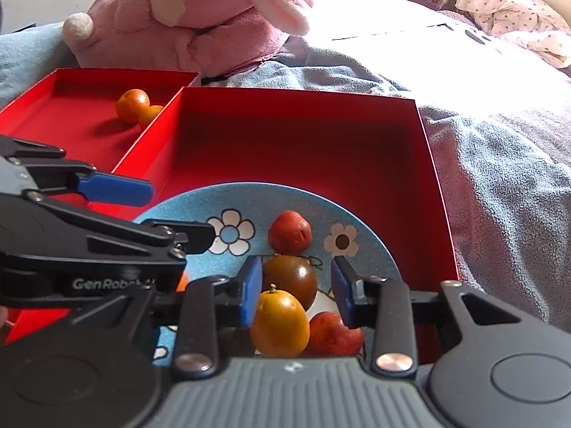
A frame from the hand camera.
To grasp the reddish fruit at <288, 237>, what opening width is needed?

About 3.0 cm across.

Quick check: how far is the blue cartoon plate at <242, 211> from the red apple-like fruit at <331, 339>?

They're about 13.1 cm apart.

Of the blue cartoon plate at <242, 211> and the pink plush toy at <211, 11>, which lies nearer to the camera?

That would be the blue cartoon plate.

